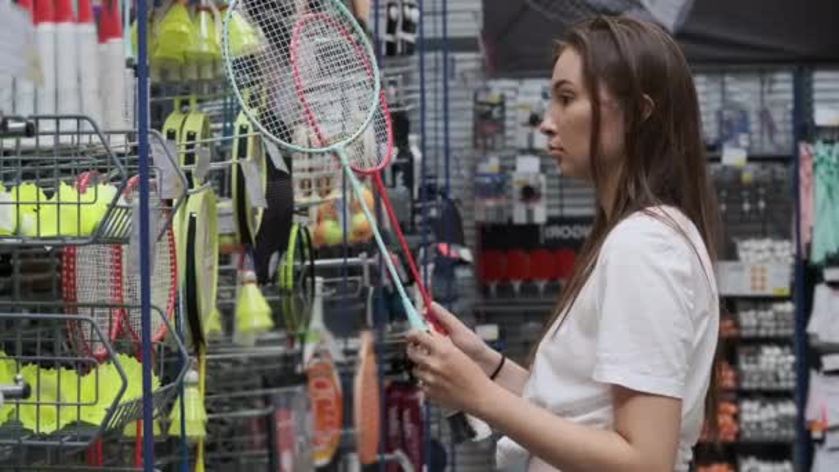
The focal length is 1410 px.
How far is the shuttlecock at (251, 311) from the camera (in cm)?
365.6
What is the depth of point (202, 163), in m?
3.15
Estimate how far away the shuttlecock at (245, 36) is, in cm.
288.3
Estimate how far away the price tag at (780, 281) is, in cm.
742.2
